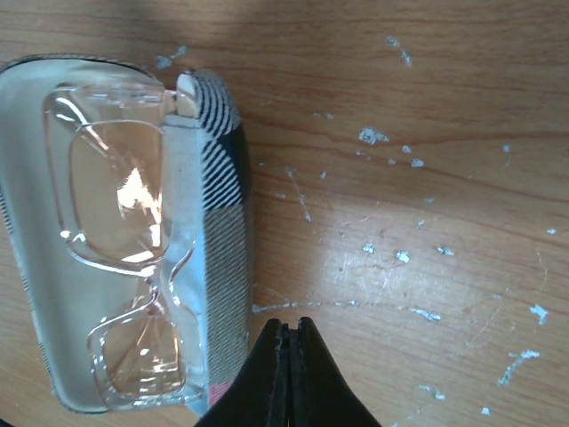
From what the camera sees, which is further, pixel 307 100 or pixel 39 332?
pixel 39 332

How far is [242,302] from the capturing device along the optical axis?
0.374ft

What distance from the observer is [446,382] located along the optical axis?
0.134 meters

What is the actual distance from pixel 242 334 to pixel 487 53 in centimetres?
11.2

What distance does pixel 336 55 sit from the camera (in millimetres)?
106

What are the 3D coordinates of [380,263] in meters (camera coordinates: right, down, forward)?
(0.035, 0.019, 0.126)

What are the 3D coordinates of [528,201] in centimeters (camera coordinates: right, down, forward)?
(7.2, -0.3, 10.1)

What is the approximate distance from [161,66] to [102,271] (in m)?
0.082

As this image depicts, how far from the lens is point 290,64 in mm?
112

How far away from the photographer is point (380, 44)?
10.1 cm

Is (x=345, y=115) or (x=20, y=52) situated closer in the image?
(x=345, y=115)

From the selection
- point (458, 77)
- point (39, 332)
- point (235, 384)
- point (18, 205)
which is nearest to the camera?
point (235, 384)

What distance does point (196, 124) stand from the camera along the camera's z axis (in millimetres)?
90

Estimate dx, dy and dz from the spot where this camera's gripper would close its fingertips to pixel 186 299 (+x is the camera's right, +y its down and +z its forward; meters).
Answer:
(-0.036, -0.001, 0.028)

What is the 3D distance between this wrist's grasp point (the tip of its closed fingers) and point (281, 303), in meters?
0.056

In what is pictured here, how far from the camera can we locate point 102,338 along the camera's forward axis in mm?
145

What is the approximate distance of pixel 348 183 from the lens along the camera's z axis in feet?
0.393

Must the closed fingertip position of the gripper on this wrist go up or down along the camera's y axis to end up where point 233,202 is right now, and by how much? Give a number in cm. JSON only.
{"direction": "up", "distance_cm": 3.5}

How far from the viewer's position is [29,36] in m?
0.149

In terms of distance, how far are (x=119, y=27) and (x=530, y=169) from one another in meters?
0.148

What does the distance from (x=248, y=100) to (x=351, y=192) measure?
4.8 cm

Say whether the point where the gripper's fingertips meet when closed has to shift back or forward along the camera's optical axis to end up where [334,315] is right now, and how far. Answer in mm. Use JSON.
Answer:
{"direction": "forward", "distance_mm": 47}

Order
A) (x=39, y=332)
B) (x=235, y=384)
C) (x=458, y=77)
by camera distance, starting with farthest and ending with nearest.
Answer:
(x=39, y=332)
(x=458, y=77)
(x=235, y=384)

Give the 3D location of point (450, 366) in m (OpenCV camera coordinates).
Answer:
(0.063, 0.059, 0.131)

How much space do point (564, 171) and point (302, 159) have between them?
7.7 cm

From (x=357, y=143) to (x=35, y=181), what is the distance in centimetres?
10.8

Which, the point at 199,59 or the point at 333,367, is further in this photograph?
the point at 199,59
